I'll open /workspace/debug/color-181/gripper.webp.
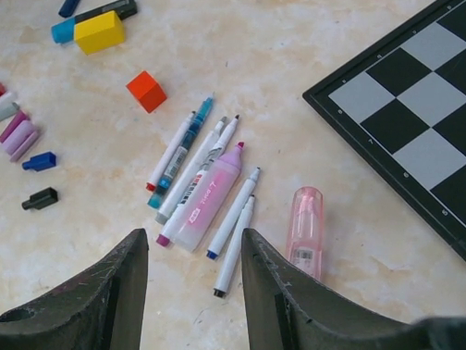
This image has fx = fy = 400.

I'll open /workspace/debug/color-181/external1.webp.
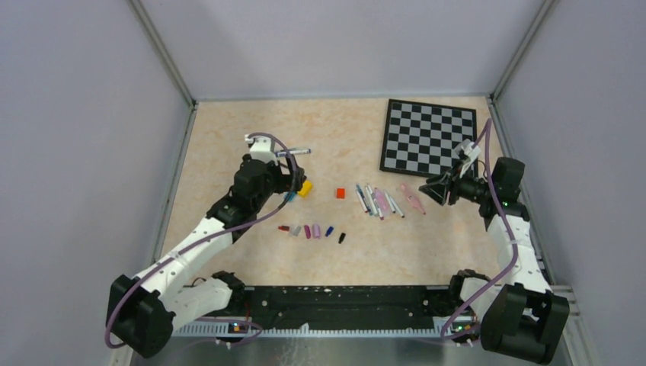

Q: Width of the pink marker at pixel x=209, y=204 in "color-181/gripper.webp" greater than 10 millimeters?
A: yep
